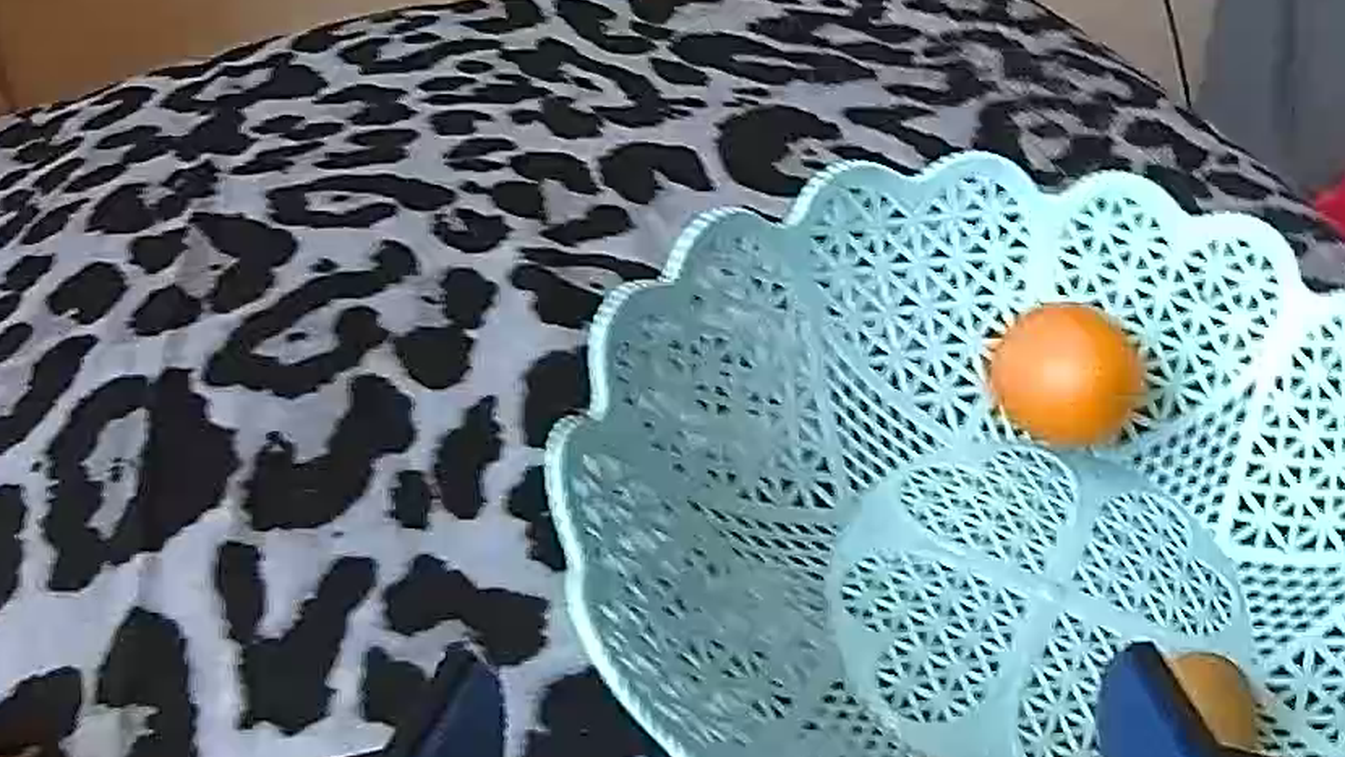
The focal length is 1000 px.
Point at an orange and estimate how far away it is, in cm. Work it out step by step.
Position in the image: (1067, 372)
Edge pixels: (1011, 325), (1124, 427)
Span in the image = √((1124 − 1011)² + (427 − 325)²) = 152 px
Real span ≈ 3.9 cm
Depth = focal length × real span / span in the image = 1000 × 3.9 / 152 = 25.7 cm
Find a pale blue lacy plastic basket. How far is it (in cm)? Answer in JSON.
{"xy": [851, 598], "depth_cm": 22.9}
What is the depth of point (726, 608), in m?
0.21
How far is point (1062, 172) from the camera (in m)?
0.36
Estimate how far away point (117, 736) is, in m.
0.19
